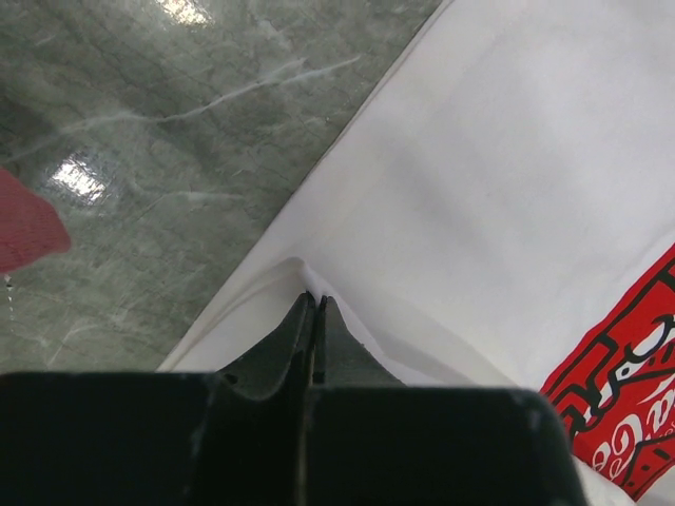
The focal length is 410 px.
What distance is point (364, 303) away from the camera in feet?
0.685

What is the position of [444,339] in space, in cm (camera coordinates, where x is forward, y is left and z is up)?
(23.6, -6.2, -4.8)

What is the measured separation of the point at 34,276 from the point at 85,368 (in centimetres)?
4.7

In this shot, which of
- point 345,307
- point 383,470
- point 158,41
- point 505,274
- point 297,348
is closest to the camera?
point 383,470

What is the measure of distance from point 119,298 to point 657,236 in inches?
12.01

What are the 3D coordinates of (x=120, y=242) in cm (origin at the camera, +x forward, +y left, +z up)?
(16.1, 8.5, 0.5)

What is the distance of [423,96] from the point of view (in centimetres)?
17.4

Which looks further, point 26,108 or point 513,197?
point 513,197

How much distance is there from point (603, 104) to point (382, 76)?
121 millimetres

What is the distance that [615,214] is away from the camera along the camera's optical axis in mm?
236

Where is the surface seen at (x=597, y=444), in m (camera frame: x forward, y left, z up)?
(0.338, -0.216, -0.156)

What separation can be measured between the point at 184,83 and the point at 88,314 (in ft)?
0.331

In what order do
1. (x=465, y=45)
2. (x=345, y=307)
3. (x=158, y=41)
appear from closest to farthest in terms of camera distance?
(x=158, y=41), (x=465, y=45), (x=345, y=307)

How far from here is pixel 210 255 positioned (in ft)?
0.572

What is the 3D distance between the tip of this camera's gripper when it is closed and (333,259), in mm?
47

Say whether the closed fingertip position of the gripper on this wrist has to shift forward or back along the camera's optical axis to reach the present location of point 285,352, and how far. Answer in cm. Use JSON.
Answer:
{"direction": "back", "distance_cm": 5.9}

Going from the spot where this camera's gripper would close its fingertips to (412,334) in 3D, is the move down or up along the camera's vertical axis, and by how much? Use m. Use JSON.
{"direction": "down", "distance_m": 0.026}

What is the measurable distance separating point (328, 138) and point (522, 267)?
13.6 centimetres

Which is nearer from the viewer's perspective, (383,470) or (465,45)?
(383,470)

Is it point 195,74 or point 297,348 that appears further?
point 195,74

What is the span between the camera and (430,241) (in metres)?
0.205

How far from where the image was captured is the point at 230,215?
170 millimetres

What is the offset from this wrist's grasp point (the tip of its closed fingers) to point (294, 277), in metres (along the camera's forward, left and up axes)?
(0.041, 0.013, 0.008)

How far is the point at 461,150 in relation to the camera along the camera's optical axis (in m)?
0.189

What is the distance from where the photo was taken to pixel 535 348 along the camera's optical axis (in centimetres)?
26.3

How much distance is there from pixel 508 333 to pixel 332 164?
0.156 m

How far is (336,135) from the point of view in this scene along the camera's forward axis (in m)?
0.170
